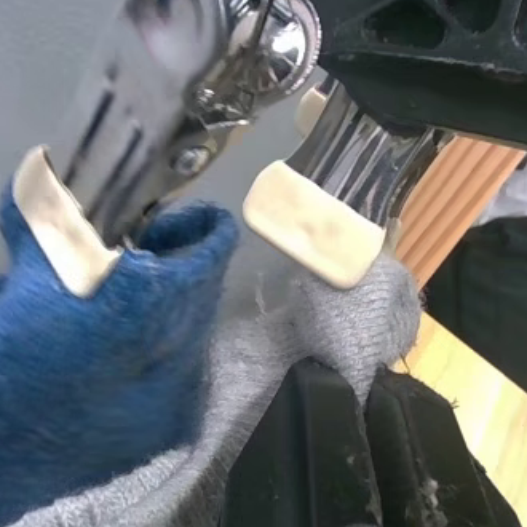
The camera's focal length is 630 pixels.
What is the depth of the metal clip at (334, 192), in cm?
7.9
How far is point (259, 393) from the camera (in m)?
0.094
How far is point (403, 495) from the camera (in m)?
0.067
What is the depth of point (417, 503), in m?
0.065
